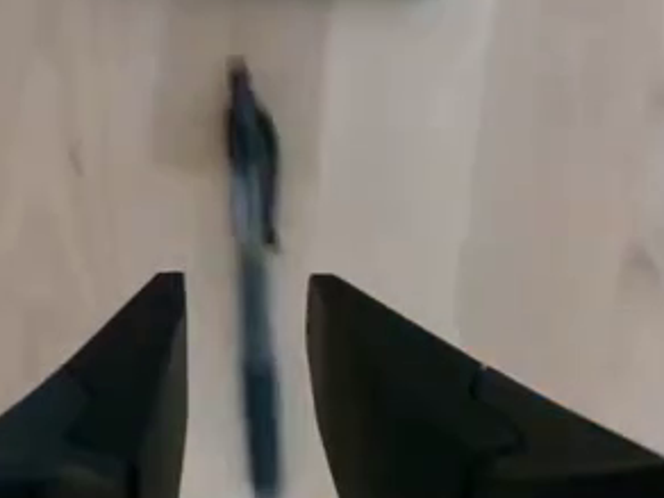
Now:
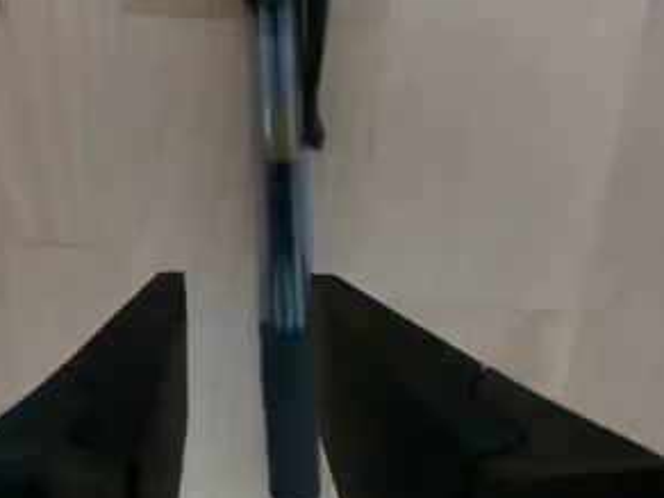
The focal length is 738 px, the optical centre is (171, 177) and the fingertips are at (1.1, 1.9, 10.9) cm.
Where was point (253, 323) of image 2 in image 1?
[238, 371]
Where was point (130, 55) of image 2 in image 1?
[155, 193]
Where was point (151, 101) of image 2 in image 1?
[167, 221]
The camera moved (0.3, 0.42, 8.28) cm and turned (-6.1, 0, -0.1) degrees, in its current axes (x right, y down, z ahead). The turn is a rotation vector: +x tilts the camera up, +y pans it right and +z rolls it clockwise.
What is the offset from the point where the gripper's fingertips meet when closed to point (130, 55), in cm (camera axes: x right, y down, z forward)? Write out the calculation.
In image 1: (155, 193)
Lens distortion: small
With the camera's turn undone = (155, 193) rotated by (6.1, 0, 0.1) degrees = (155, 114)
Shift in y = 114 - 55 = 59 px
Pixels from centre = 114 - 177 = -63 px
Depth = (focal length × move down - pixels from centre × move ahead) / shift = (738 × 0.42 - (-63) × 8.28) / 59 = (309.96 - (-521.64)) / 59 = 831.6 / 59 = 14.1 cm
Right of the camera = (x - centre x) × depth / focal length = (130 - 171) × 14.1 / 738 = -0.8 cm
Down from the camera = (y - centre y) × depth / focal length = (55 - 177) × 14.1 / 738 = -2.3 cm
From the fingertips = (right, down, depth) - fingertips = (-0.8, -2.3, 14.1) - (1.1, 1.9, 10.9) = (-1.9, -4.2, 3.2) cm
Between the fingers? no
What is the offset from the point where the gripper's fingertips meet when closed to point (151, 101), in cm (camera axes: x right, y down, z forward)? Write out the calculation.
In image 1: (167, 221)
Lens distortion: small
With the camera's turn undone = (167, 221) rotated by (6.1, 0, 0.1) degrees = (167, 142)
Shift in y = 142 - 101 = 41 px
Pixels from centre = 142 - 177 = -35 px
Depth = (focal length × move down - pixels from centre × move ahead) / shift = (738 × 0.42 - (-35) × 8.28) / 41 = (309.96 - (-289.8)) / 41 = 599.76 / 41 = 14.6 cm
Right of the camera = (x - centre x) × depth / focal length = (151 - 171) × 14.6 / 738 = -0.4 cm
Down from the camera = (y - centre y) × depth / focal length = (101 - 177) × 14.6 / 738 = -1.5 cm
From the fingertips = (right, down, depth) - fingertips = (-0.4, -1.5, 14.6) - (1.1, 1.9, 10.9) = (-1.5, -3.4, 3.7) cm
Between the fingers? no
